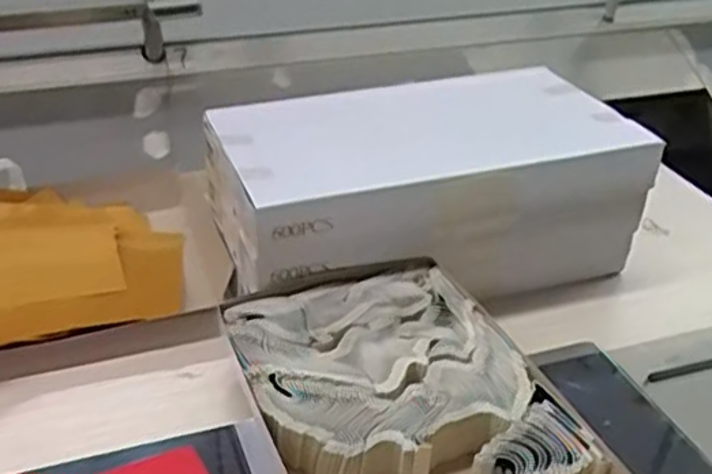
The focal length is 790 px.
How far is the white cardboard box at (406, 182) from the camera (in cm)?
61.5
